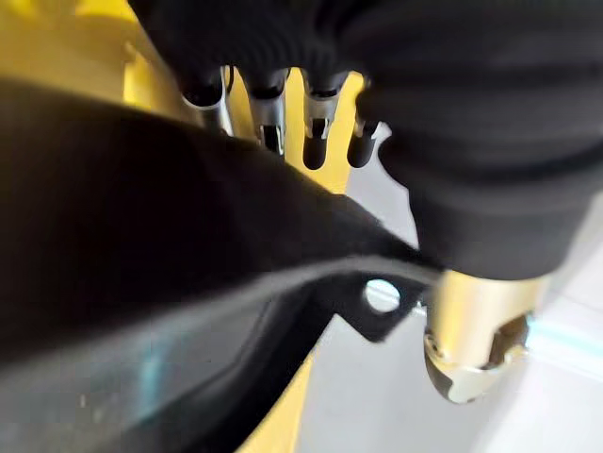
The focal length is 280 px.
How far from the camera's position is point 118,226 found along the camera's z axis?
0.163 ft

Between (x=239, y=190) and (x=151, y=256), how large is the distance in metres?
0.028

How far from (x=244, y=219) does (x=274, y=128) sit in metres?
0.084

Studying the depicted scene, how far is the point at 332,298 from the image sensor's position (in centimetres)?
10.5

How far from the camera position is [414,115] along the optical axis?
0.060 m

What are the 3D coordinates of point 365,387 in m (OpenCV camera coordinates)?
(0.107, 0.295, 0.552)

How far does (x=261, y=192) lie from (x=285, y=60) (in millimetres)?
32

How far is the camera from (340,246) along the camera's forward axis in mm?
74

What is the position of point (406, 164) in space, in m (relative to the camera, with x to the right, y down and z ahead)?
(0.025, -0.018, 0.073)

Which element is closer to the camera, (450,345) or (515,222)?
(515,222)

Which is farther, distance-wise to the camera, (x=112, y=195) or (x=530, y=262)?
(x=530, y=262)

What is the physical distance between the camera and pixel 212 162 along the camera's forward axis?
0.229ft

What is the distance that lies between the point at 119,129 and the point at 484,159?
8.0cm

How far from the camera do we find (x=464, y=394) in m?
0.134

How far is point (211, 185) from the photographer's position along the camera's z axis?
66 millimetres

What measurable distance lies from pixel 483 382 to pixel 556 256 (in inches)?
2.86

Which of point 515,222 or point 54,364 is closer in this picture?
point 54,364

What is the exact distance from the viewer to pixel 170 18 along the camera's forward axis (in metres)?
0.067

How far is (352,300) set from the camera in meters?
0.104

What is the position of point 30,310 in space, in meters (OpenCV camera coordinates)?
(-0.036, 0.010, 0.037)

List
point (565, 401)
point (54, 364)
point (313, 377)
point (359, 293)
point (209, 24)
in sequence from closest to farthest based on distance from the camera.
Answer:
1. point (54, 364)
2. point (209, 24)
3. point (359, 293)
4. point (565, 401)
5. point (313, 377)

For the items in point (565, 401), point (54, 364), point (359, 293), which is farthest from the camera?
point (565, 401)
